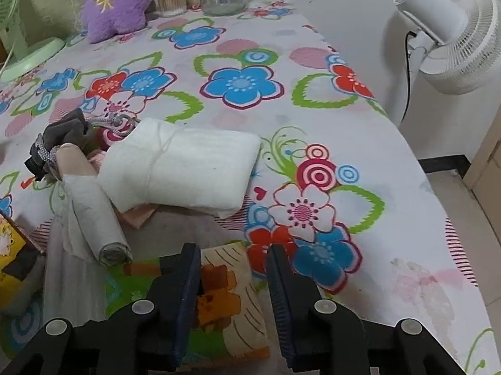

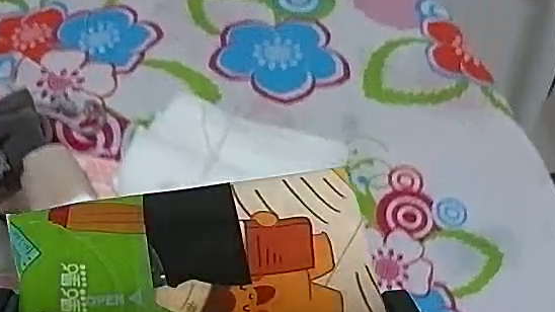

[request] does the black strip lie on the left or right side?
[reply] Left
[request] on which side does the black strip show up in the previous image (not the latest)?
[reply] Right
